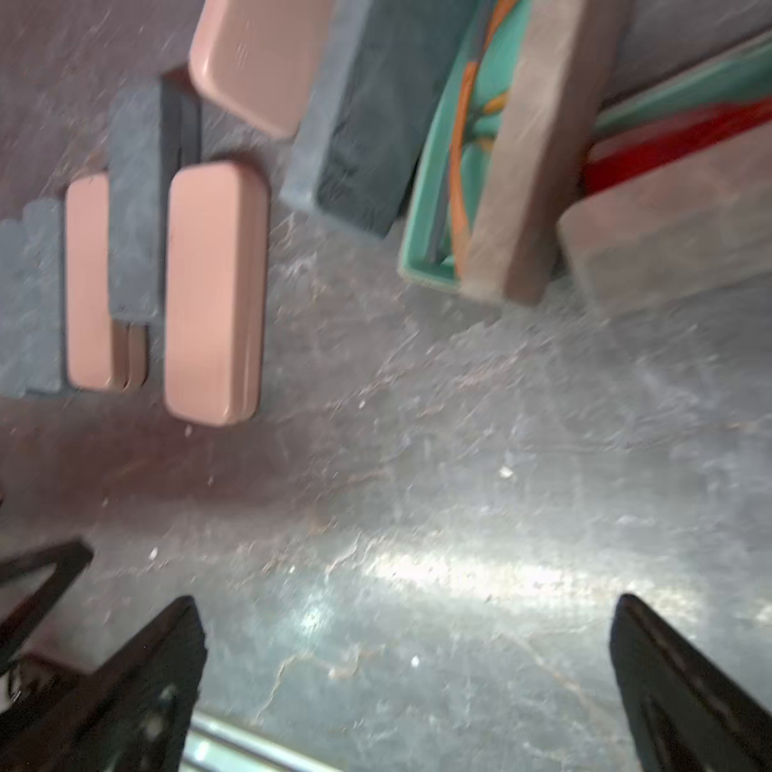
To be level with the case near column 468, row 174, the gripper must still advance 18 cm.
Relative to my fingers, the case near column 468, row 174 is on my right.
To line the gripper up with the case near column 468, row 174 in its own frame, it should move 3 cm to the right and 8 cm up.
